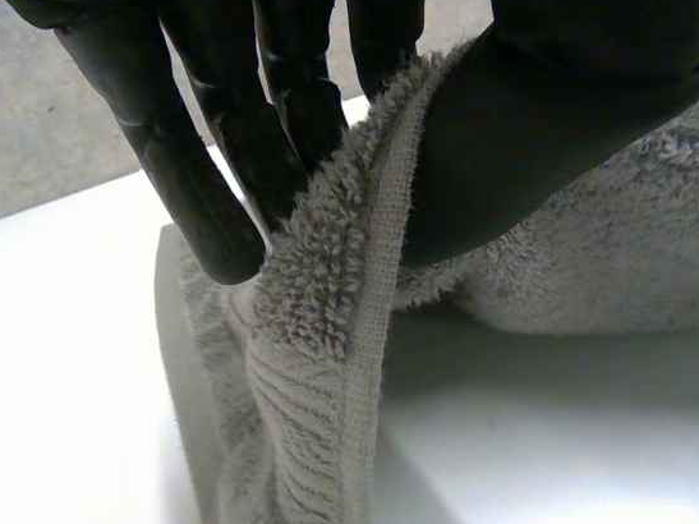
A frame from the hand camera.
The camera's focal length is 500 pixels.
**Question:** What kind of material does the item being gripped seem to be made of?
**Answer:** Looped terry cloth

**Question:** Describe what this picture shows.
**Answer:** A black robotic hand grips the edge of a grey towel above a smooth white surface.

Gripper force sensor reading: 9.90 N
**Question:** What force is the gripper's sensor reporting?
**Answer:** The gripper's sensor is reporting 9.90 N.

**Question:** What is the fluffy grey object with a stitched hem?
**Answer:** It is a towel.

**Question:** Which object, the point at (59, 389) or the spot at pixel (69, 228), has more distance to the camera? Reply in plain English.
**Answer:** The spot at pixel (69, 228) is more distant.

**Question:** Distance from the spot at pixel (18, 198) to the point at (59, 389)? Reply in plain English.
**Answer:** About 43.1 cm.

